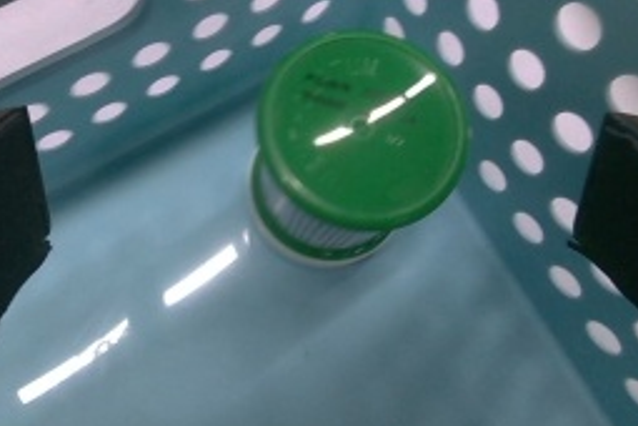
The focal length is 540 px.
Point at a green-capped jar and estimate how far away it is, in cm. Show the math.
Position in the image: (361, 116)
Endpoints: (291, 57), (404, 223)
Span in pixels = √((404 - 291)² + (223 - 57)²) = 201 px
True span ≈ 3.7 cm
Distance from the camera = focal length × true span / span in pixels = 540 × 3.7 / 201 = 9.9 cm
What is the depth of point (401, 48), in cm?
10.4
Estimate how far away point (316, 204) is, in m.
0.096
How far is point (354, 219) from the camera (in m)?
0.095
